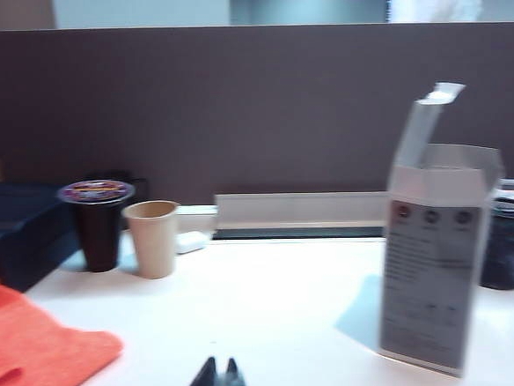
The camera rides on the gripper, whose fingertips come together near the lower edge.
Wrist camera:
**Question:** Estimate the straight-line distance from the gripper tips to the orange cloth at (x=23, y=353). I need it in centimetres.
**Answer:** 38.4 centimetres

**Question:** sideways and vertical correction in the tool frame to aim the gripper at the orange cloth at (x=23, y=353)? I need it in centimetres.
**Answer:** Left 22.3 centimetres / down 23.1 centimetres

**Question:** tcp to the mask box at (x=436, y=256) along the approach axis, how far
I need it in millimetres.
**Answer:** 213 millimetres

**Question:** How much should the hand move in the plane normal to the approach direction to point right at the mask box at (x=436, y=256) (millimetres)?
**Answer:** Right 156 millimetres / down 115 millimetres

